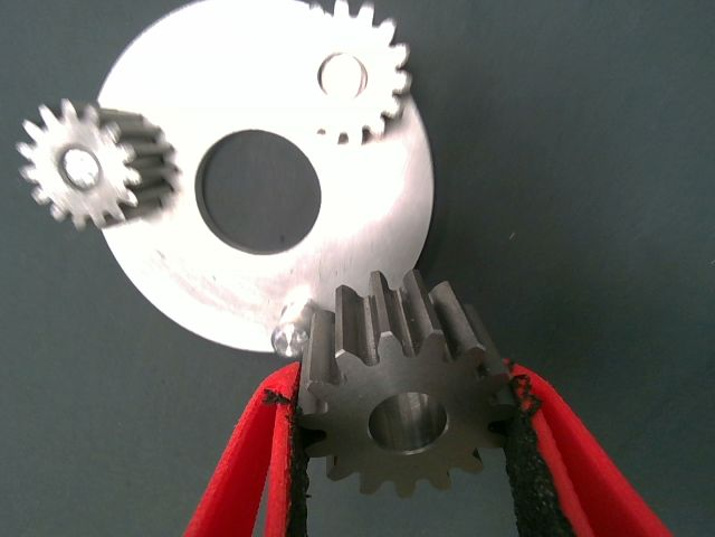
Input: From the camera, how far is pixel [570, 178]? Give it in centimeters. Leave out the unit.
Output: 16.9
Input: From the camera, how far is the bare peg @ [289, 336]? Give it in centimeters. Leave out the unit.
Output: 16.3
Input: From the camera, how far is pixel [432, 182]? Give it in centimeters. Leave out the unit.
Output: 16.5
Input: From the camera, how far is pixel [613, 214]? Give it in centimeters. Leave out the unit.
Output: 17.2
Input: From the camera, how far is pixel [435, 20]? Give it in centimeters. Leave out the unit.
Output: 15.4
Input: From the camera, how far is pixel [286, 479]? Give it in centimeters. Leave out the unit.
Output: 6.6
